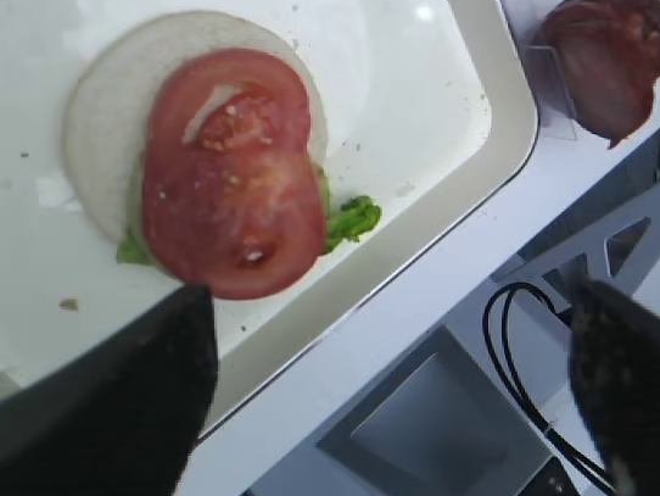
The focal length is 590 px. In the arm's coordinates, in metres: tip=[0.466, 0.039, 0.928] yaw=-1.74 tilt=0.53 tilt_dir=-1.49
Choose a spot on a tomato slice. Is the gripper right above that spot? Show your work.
Tomato slice: pixel (230, 172)
Going straight down, the gripper lands at: (236, 198)
Gap right in the picture ≈ -0.001 m
Gap up in the picture ≈ 0.009 m
Picture right, in the arm's axes = (cos(yaw), sin(yaw)) = (cos(-1.74), sin(-1.74)) = (-0.168, -0.986)
Picture up, in the arm's axes = (-sin(yaw), cos(yaw)) = (0.986, -0.168)
Move = gap right × picture right + gap up × picture up = -0.001 × (-0.168, -0.986) + 0.009 × (0.986, -0.168) = (0.009, -0.001) m
Goal = tip + move = (0.466, 0.039) + (0.009, -0.001) = (0.475, 0.038) m
Length of the move = √(0.009² + (-0.001)²) = 0.009 m
Lined up (within 0.02 m)? 0.009 < 0.02, so yes
